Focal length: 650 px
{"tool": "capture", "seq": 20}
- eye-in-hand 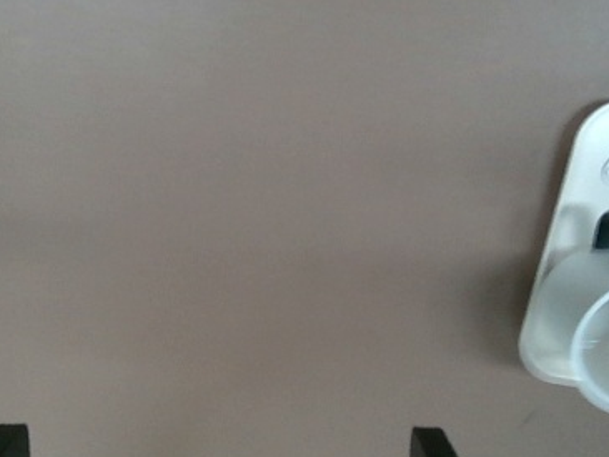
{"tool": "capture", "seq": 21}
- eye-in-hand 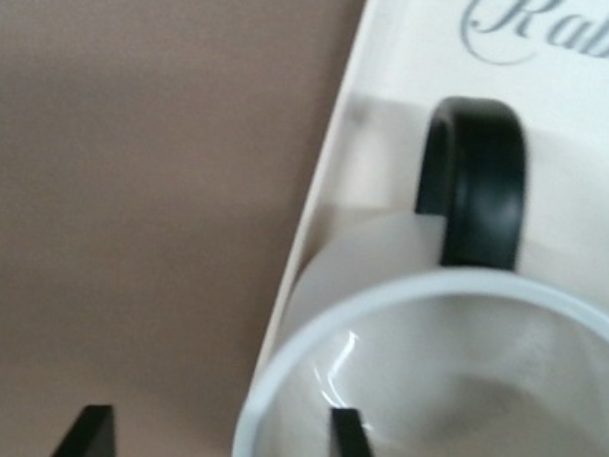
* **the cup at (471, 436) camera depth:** 22.3 cm
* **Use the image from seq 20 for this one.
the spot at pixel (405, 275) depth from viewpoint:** 51.2 cm
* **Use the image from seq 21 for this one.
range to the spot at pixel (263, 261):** 22.1 cm
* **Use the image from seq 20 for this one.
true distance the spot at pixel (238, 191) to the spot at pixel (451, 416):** 25.6 cm
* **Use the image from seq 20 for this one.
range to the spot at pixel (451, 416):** 54.4 cm
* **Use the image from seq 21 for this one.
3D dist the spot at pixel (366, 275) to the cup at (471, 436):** 10.9 cm
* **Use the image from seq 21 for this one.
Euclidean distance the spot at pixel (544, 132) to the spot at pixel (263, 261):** 9.9 cm
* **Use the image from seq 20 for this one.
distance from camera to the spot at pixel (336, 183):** 49.3 cm
